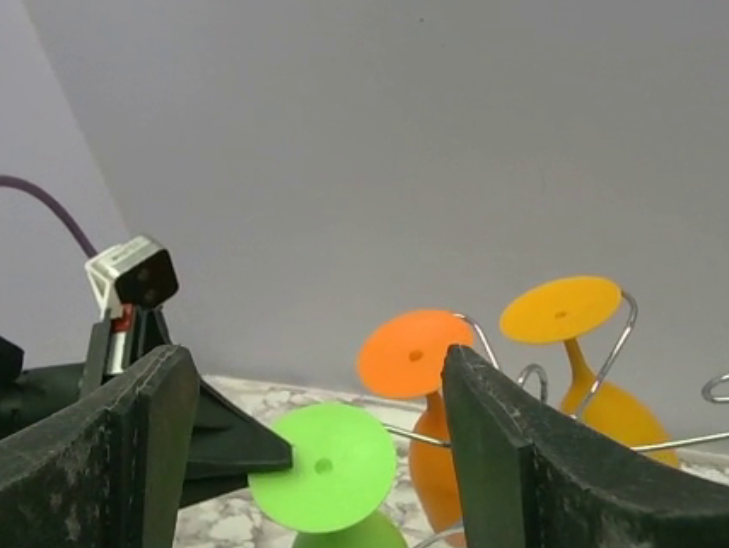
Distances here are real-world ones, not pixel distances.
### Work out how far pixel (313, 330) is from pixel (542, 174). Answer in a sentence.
In the real scene, pixel (313, 330) and pixel (542, 174) are separated by 16.5 inches, point to point.

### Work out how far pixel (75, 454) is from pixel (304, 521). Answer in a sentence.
In the real scene, pixel (75, 454) and pixel (304, 521) are separated by 9.6 inches, point to point.

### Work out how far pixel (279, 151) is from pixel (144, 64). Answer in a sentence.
In the real scene, pixel (279, 151) and pixel (144, 64) are separated by 8.2 inches, point to point.

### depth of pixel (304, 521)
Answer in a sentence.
From the viewpoint of this photo, pixel (304, 521) is 12.3 inches away.

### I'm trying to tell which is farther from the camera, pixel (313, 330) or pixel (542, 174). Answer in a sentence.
For pixel (313, 330) versus pixel (542, 174), the deeper object is pixel (313, 330).

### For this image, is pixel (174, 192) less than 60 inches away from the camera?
Yes.

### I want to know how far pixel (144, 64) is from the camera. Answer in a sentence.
Relative to the camera, pixel (144, 64) sits at a depth of 32.2 inches.

